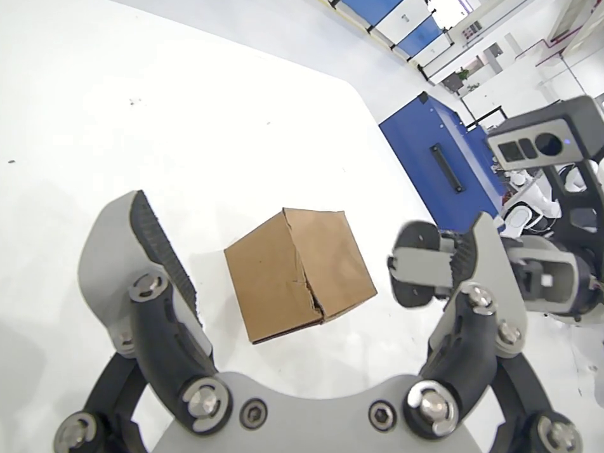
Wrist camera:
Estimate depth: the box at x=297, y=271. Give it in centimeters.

21.5 centimeters

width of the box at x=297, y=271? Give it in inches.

4.2 inches

